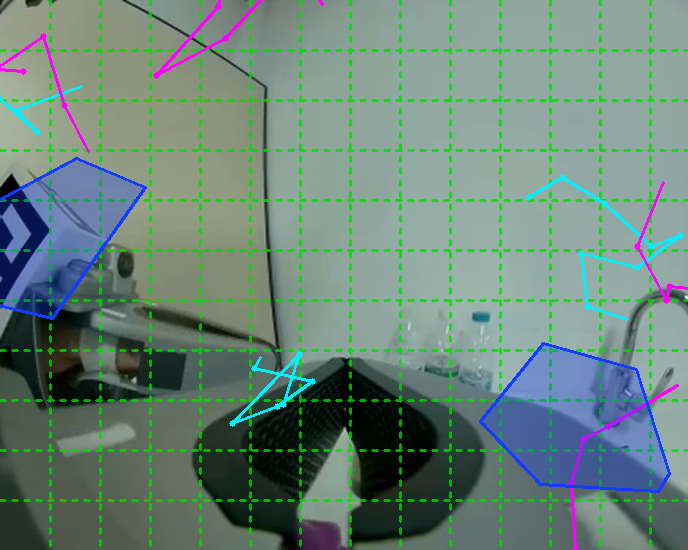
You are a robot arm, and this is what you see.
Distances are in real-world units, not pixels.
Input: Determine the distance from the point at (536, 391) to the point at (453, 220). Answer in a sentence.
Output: The Euclidean distance from the point at (536, 391) to the point at (453, 220) measures 41 cm.
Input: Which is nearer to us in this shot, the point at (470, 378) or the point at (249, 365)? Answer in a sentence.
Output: Of the point at (470, 378) and the point at (249, 365), the lower depth value goes to the point at (249, 365).
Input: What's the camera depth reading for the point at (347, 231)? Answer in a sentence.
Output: The distance between the lens and the point at (347, 231) is 61 cm.
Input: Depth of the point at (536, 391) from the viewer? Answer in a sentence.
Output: The point at (536, 391) appears at a camera distance of 40 cm.
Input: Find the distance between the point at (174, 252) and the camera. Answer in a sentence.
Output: The camera is separated from the point at (174, 252) by 50 cm.
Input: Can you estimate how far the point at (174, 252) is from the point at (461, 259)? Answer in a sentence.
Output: The distance from the point at (461, 259) to the point at (174, 252) is 65 cm.
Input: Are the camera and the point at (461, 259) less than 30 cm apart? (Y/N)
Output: N
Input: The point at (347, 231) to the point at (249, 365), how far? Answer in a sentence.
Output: A straight line from the point at (347, 231) to the point at (249, 365) would be 51 cm long.
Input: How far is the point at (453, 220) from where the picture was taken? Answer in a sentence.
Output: In camera coordinates, the point at (453, 220) has a depth of 48 cm.
